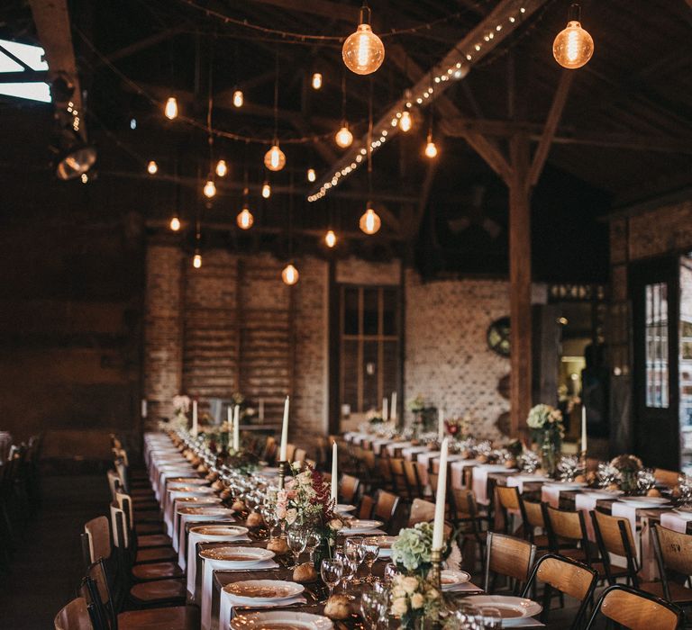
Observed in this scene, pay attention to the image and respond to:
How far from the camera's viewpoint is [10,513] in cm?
926

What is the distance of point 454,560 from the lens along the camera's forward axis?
2977 millimetres

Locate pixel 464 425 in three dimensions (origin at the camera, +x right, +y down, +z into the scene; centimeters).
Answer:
(153, 143, 1026)

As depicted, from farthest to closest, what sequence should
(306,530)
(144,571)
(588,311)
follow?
(588,311), (144,571), (306,530)

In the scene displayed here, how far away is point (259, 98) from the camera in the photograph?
14.9 m

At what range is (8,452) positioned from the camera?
1055 centimetres

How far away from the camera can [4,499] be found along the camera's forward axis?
26.5 ft

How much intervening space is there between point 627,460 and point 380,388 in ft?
29.0

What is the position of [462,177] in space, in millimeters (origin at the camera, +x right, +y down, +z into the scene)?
(2219, -2614, 15078)

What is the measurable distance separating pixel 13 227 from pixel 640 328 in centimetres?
1076

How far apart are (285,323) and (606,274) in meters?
6.04

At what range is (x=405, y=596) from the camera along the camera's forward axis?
8.20ft

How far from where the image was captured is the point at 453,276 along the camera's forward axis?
14.6 m

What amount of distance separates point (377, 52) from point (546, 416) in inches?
167

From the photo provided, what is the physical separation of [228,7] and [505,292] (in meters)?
6.95

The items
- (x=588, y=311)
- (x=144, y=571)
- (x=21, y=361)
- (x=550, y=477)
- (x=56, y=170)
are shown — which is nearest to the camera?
(x=144, y=571)

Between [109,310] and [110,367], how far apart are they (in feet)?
3.27

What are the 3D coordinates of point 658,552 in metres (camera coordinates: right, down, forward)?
(1.79, 1.36, 4.55)

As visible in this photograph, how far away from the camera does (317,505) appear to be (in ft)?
12.5

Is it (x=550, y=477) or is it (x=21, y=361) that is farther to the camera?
(x=21, y=361)

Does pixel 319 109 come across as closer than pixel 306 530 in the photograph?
No

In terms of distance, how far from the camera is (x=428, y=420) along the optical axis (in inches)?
549

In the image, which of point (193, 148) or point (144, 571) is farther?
point (193, 148)
